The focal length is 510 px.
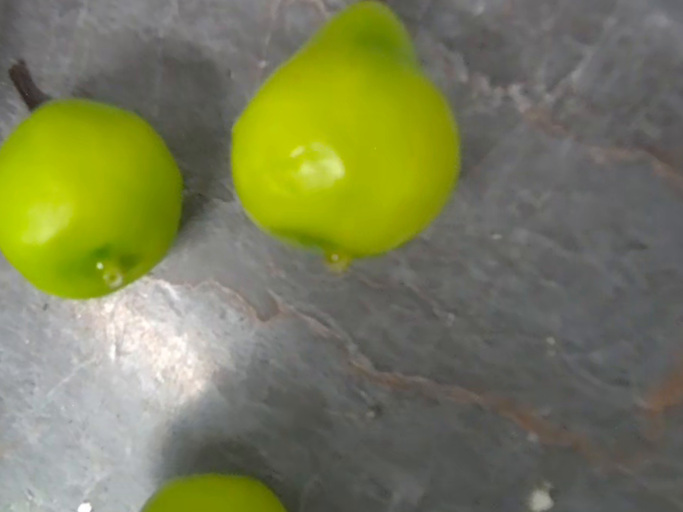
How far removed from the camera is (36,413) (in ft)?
0.34

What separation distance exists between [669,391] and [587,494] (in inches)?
0.79

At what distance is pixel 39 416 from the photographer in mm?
103

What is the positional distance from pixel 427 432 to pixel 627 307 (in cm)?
3.6

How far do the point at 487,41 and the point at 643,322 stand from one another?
0.155 feet

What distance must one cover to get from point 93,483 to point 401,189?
0.09 m

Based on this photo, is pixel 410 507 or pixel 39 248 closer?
pixel 39 248

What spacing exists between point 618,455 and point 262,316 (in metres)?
0.06

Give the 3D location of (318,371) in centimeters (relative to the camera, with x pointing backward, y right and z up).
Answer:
(-9.7, -0.5, -2.0)

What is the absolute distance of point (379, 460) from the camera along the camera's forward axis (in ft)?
0.32

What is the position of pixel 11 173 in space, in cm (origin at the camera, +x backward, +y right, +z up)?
(-6.6, -4.8, 1.1)

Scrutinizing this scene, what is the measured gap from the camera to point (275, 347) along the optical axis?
3.81 inches

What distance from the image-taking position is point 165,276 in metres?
0.10

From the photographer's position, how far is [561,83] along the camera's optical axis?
8.8 centimetres

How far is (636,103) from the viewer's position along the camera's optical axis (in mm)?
88

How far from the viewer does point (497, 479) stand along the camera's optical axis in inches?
3.83

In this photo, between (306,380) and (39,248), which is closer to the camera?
(39,248)

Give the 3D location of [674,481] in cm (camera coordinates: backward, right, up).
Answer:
(-9.5, 5.1, -3.4)

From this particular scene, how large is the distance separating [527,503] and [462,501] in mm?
10

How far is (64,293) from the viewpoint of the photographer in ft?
0.25
